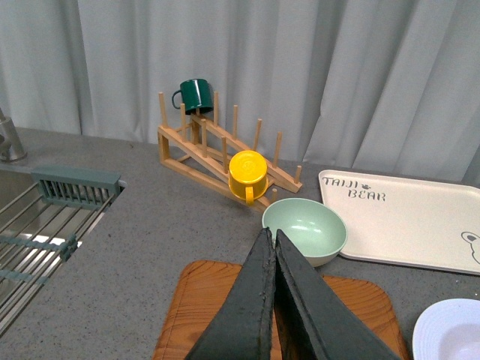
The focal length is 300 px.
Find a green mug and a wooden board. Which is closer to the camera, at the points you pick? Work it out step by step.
Green mug: at (193, 90), depth ≈ 69.3 cm
Wooden board: at (205, 281), depth ≈ 43.2 cm
Depths: 43.2 < 69.3
Answer: wooden board
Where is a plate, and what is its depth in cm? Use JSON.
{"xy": [447, 328], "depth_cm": 37.9}
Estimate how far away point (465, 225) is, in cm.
59.8
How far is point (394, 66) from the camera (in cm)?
61.5
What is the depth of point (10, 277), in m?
0.493
